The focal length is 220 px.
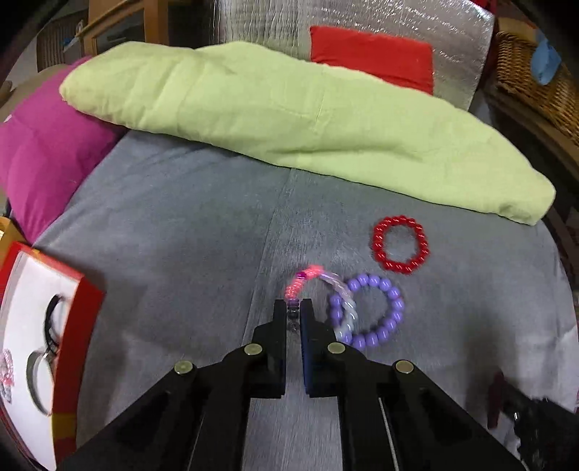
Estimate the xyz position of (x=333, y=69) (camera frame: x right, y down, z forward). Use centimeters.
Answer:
(9.6, -38.6, 35.8)

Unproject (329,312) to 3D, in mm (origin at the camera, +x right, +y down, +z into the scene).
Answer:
(27, 43, 144)

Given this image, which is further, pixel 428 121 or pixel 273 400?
pixel 428 121

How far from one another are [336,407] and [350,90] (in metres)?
0.294

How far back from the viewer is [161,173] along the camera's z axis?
0.223 metres

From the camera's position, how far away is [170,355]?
0.119m

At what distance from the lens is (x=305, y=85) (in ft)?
0.623

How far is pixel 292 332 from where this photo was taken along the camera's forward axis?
0.138m

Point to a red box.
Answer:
(76, 318)

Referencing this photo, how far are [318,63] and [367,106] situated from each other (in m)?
0.521

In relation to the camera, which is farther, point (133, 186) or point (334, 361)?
point (133, 186)

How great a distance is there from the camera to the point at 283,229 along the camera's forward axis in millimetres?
185

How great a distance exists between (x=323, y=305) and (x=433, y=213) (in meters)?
0.175

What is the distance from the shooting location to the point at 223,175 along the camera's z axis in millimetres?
225

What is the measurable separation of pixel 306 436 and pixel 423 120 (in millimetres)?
341

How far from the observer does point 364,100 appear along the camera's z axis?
198 millimetres

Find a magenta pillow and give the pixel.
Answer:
(43, 155)

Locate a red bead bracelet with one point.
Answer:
(376,241)

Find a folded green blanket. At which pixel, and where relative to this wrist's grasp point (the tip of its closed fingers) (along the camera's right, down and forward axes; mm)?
[289, 108], offset (1, -173, 57)

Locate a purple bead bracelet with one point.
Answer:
[396,304]

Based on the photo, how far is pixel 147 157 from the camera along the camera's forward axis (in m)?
0.243

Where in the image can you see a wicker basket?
(535,79)

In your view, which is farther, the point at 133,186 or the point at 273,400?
the point at 133,186
